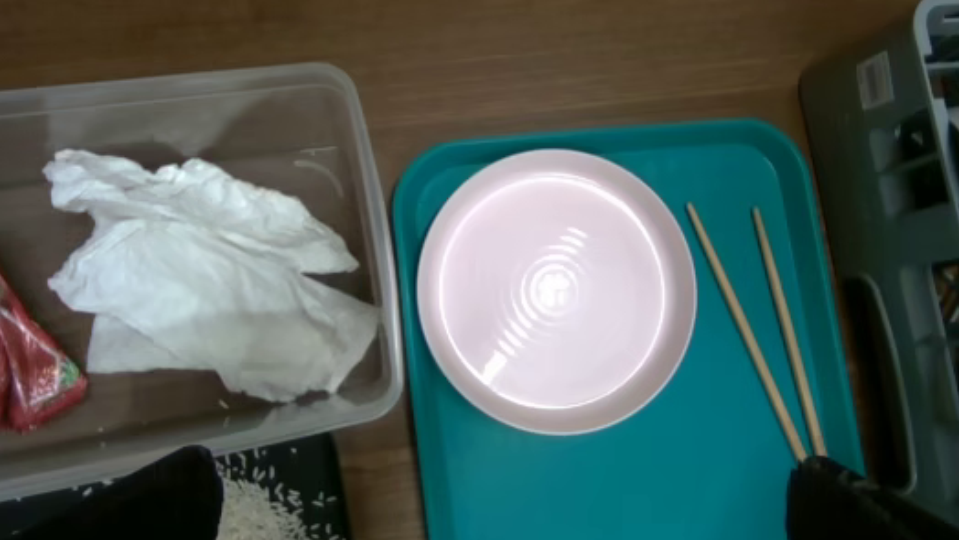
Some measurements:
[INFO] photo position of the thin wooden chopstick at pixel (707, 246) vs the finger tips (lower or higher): Higher
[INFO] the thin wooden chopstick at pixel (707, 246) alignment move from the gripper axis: Right by 14.6 centimetres / down by 10.3 centimetres
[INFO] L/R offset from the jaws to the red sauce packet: Left by 26.4 centimetres
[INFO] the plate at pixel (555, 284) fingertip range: 31.3 centimetres
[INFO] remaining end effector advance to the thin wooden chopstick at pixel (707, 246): 32.5 centimetres
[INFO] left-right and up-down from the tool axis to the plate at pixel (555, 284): Right by 3.3 centimetres / down by 11.6 centimetres
